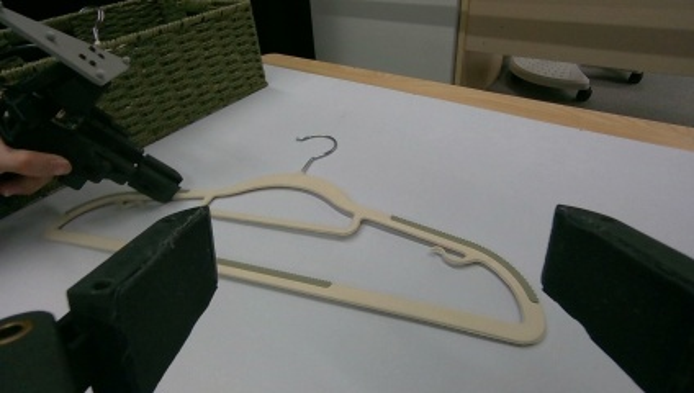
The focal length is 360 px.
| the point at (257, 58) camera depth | 51.6 cm |
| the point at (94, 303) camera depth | 5.5 cm |
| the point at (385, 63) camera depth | 160.8 cm |
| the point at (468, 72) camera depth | 154.9 cm |
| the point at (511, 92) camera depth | 176.2 cm |
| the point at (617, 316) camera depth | 7.3 cm |
